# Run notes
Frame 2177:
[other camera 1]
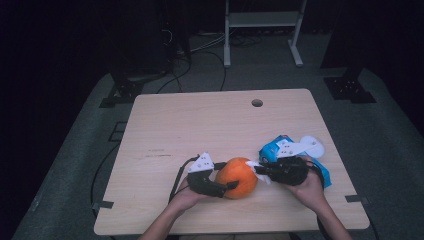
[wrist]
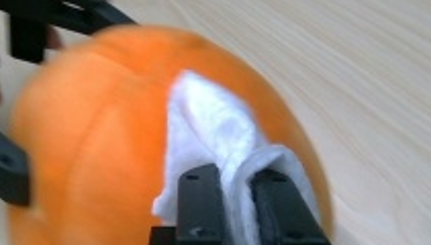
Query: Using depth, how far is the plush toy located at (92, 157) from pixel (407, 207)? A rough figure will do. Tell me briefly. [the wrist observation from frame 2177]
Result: Close to 7 inches.
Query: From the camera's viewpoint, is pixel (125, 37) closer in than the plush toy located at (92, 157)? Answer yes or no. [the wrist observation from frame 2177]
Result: No.
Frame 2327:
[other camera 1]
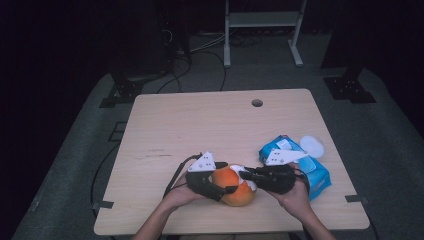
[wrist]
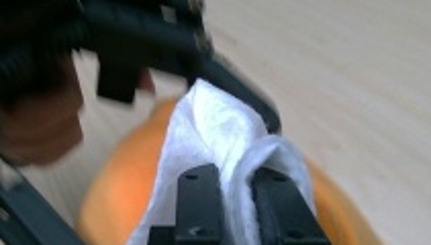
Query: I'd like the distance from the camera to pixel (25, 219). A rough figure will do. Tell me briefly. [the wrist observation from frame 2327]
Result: 5 inches from the camera.
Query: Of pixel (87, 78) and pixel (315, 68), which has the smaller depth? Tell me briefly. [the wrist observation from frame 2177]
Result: pixel (87, 78)
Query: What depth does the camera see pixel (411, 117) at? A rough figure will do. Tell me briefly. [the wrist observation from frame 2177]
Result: About 11 inches.
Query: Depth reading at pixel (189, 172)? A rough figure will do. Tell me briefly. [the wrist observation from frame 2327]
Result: About 4 inches.
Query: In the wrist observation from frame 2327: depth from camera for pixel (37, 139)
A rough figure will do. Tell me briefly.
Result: Roughly 8 inches from the viewpoint.
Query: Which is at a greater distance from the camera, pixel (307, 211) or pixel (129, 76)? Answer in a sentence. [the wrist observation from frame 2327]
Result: Pixel (129, 76) is further.
